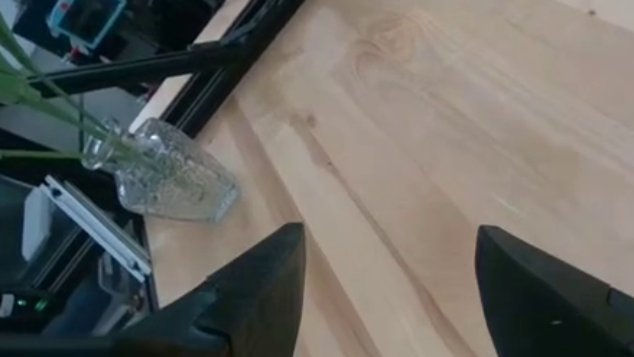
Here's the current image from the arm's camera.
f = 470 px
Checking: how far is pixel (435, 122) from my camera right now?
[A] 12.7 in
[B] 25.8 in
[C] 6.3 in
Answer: [A]
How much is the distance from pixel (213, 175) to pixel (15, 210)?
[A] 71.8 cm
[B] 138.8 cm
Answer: [B]
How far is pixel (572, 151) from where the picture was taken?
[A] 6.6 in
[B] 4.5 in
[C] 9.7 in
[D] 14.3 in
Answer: [C]
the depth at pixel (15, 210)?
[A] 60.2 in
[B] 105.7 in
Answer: [A]
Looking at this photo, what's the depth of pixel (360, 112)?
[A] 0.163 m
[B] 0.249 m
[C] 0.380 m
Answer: [C]
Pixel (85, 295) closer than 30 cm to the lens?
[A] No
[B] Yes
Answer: [A]
